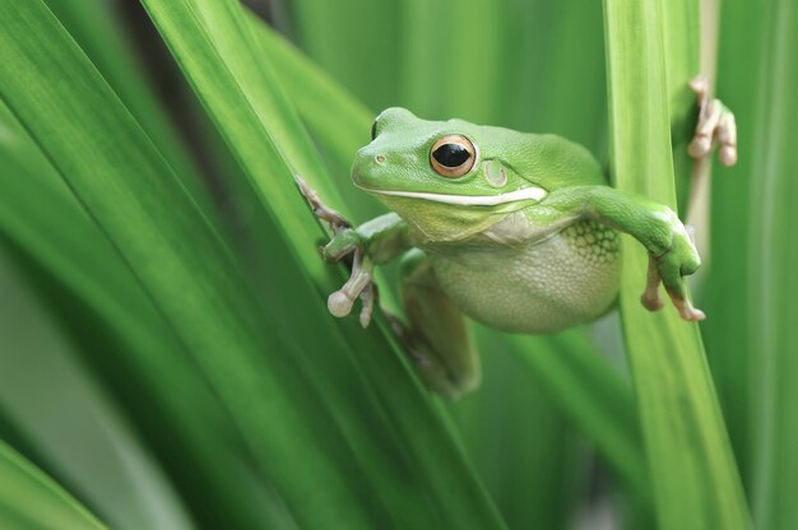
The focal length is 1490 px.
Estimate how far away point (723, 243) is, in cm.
21.7
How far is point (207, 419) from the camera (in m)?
0.215
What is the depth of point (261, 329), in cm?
17.4
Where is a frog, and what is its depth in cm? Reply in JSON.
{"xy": [504, 236], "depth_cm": 18.8}
